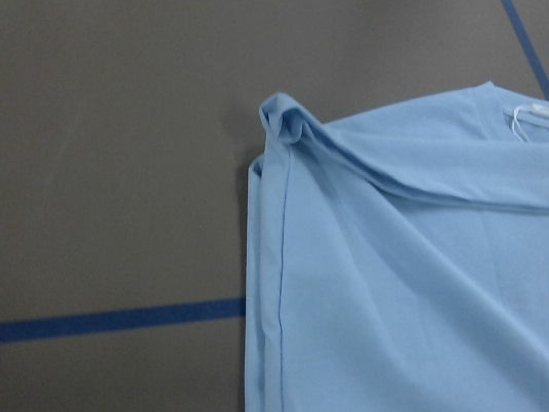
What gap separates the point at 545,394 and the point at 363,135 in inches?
6.70

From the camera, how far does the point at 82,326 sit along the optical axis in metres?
0.227

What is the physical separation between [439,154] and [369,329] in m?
0.120

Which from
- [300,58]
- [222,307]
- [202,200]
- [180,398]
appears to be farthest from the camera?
[300,58]

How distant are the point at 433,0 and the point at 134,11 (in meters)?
0.219

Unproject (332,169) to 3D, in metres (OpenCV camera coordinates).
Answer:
(0.033, -0.021, 0.271)

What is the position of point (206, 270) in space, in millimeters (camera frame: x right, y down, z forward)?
(-35, 33, 247)

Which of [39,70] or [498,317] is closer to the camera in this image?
[498,317]

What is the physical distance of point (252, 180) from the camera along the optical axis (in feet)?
0.867

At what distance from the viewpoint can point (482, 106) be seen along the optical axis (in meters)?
0.322

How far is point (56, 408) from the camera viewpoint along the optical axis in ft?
0.691

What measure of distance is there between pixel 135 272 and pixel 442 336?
161mm

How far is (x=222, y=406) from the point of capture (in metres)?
0.220

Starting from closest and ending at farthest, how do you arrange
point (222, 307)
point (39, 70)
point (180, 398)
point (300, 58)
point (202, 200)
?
point (180, 398) < point (222, 307) < point (202, 200) < point (39, 70) < point (300, 58)

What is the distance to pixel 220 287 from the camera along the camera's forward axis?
245mm

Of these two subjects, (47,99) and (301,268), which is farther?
(47,99)

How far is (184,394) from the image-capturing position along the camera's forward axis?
220 mm

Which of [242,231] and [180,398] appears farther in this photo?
[242,231]

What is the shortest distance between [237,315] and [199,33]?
18.6 centimetres

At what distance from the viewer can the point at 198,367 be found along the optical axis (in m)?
0.226

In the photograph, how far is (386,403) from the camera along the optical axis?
0.225m

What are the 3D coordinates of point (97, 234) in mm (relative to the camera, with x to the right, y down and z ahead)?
(-91, 15, 247)

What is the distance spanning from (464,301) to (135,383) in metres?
0.170
